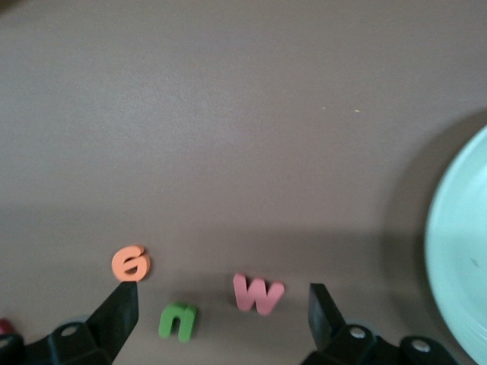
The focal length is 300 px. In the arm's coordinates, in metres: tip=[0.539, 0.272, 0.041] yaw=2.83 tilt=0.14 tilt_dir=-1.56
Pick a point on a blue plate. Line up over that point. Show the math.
Blue plate: at (457, 220)
Spot straight below the gripper: (232, 267)
Offset right in the picture ≈ 0.155 m
Offset up in the picture ≈ 0.034 m
Picture right, in the arm's axes = (cos(yaw), sin(yaw)) = (cos(2.83), sin(2.83)) = (-0.952, 0.307)
Picture up, in the arm's axes = (-sin(yaw), cos(yaw)) = (-0.307, -0.952)
Move = offset right · picture right + offset up · picture up = 0.155 · (-0.952, 0.307) + 0.034 · (-0.307, -0.952) = (-0.158, 0.015) m
Target = tip + move = (0.539, 0.272) + (-0.158, 0.015) = (0.381, 0.287) m
Distance to move = √((-0.158)² + 0.015²) = 0.159 m
Lined up to begin with (within 0.02 m)? 0.159 ≥ 0.02, so no
